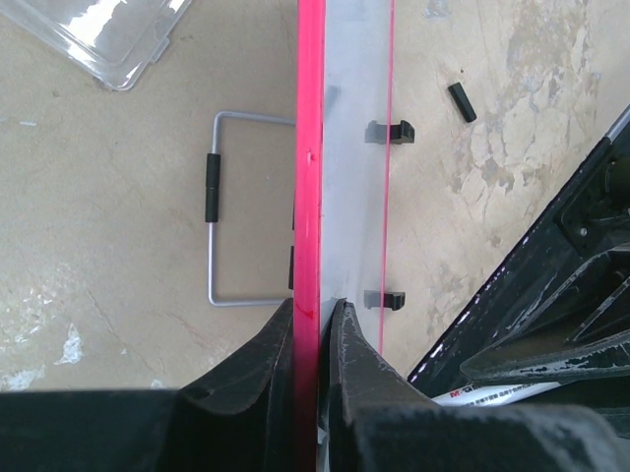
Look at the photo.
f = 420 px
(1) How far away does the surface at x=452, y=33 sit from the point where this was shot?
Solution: 40.0 cm
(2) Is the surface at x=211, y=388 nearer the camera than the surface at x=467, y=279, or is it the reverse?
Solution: the surface at x=211, y=388
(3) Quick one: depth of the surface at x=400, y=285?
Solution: 40.4 cm
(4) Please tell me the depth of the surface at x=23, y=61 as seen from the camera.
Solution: 28.7 cm
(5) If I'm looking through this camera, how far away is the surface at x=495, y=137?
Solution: 42.9 cm
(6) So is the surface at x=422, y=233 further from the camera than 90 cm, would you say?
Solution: no
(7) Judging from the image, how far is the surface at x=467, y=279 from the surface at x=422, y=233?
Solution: 7.6 cm
